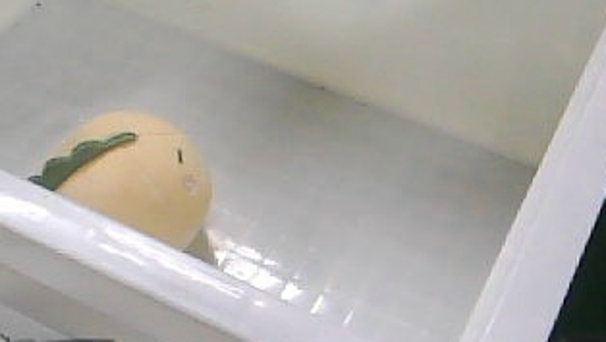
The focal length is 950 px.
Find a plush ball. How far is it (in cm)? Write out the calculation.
Position in the image: (128, 165)
Edges: (68, 136), (210, 201)
Apparent size = √((210 − 68)² + (201 − 136)²) = 156 px
Physical size ≈ 6.6 cm
Distance from the camera = focal length × physical size ÷ apparent size = 950 × 6.6 ÷ 156 = 40.2 cm
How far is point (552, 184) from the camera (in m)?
0.245
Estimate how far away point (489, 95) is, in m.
0.497
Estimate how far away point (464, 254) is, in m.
0.485
